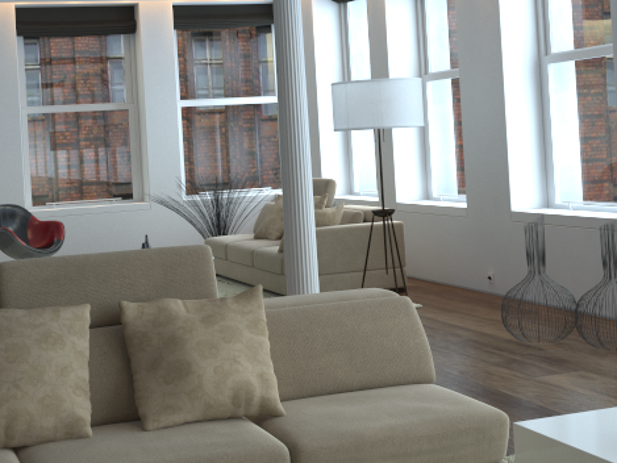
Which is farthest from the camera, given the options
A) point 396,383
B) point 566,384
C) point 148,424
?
point 566,384

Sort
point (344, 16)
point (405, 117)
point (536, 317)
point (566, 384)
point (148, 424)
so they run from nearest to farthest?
1. point (148, 424)
2. point (566, 384)
3. point (536, 317)
4. point (405, 117)
5. point (344, 16)

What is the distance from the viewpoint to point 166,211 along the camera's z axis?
13.6 meters

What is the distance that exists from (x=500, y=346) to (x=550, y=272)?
158cm

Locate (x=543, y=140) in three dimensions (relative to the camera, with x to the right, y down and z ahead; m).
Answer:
(1.82, -0.71, 9.06)

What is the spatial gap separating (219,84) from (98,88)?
4.87 feet

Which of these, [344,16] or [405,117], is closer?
[405,117]

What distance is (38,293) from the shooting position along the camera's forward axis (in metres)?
4.07

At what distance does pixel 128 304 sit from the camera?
410 cm

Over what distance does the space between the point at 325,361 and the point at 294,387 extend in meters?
0.16

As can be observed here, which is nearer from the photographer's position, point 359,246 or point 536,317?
point 536,317

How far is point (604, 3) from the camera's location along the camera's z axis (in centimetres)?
824

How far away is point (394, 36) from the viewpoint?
10795 millimetres

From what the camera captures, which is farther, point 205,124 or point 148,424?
point 205,124

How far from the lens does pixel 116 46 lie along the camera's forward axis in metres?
13.6

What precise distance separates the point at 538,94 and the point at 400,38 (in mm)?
2152

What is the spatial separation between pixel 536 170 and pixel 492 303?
108 centimetres

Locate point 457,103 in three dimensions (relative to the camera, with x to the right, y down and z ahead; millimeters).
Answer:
(1317, -1138, 10323)

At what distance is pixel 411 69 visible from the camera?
35.7 ft

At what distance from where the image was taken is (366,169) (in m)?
12.3

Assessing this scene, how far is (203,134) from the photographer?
46.0ft

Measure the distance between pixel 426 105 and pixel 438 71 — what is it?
0.37 meters

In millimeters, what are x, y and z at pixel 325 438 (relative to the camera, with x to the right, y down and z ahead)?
(52, 647, 3737)
